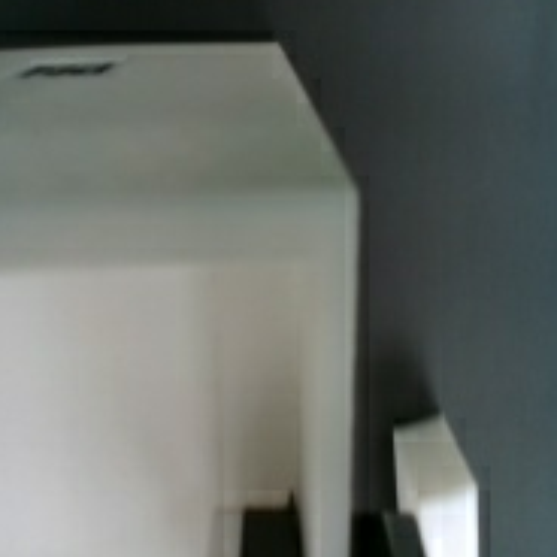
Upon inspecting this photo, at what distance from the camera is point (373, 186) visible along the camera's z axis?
176mm

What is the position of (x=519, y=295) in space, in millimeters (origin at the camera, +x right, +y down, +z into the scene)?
(94, 4, 189)

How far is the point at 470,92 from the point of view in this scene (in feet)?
0.57

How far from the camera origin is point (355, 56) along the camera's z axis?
0.17m

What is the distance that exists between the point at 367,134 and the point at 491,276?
0.06 m

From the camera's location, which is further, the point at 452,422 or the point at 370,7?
the point at 452,422

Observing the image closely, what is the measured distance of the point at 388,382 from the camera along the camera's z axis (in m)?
0.19

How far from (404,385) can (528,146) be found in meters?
0.07

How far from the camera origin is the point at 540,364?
0.638ft

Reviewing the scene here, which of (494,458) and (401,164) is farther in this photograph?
(494,458)

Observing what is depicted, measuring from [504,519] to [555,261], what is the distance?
0.216 ft

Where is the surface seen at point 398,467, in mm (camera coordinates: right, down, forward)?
(48, 43, 193)

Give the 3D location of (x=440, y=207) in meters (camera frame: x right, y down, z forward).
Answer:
(0.061, -0.015, 0.180)

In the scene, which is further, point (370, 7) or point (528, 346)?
point (528, 346)

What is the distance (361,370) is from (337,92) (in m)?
0.06

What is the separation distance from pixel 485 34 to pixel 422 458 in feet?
0.29

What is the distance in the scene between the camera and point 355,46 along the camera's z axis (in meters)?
0.17

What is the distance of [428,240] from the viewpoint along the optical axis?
182 millimetres

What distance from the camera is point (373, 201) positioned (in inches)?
6.97

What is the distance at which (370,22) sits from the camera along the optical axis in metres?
0.17

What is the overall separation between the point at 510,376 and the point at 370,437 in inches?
2.28
